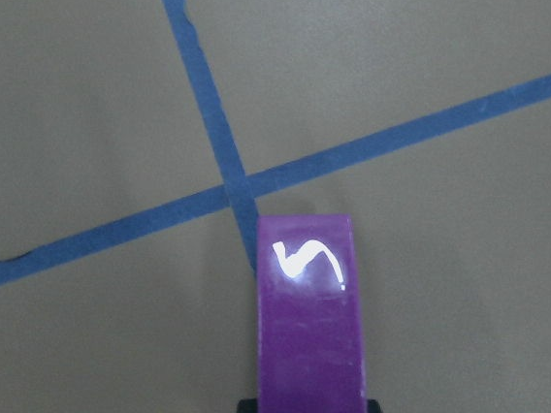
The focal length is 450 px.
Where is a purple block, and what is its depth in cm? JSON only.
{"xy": [311, 369], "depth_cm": 14.5}
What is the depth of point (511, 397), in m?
0.17
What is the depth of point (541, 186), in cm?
18.6
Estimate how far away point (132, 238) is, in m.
0.19
